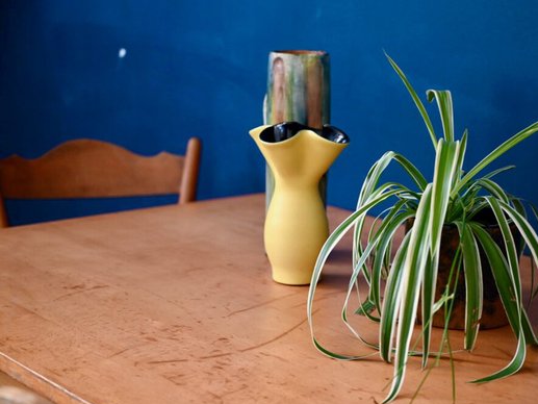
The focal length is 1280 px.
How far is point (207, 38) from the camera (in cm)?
270.1
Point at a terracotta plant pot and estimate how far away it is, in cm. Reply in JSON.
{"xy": [488, 279], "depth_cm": 173.5}
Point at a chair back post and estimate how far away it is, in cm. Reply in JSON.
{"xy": [190, 172], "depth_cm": 249.2}
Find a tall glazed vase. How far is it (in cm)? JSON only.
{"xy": [297, 195], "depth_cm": 189.2}
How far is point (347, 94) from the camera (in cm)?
241.4
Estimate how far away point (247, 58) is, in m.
2.619
